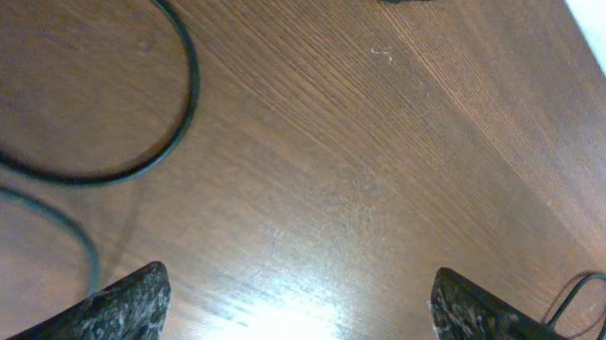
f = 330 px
How far is the point at (595,107) from where the picture was taken? Reply in plain English.
Measured from the camera, the point at (595,107) is 0.366 metres away.
Estimate the distance from the camera to the point at (381,72). Reply in plain English.
The camera sees the point at (381,72) at a depth of 0.263 metres.
The point at (70,281) is less than 0.5 metres from camera, true? Answer yes or no.
yes
camera to the point at (192,149) distance pls
Reply in plain English.
The depth of the point at (192,149) is 0.229 metres.
Where along the depth axis is the point at (480,148), counting from the camera? Reply in plain English.
The point at (480,148) lies at roughly 0.321 metres from the camera.
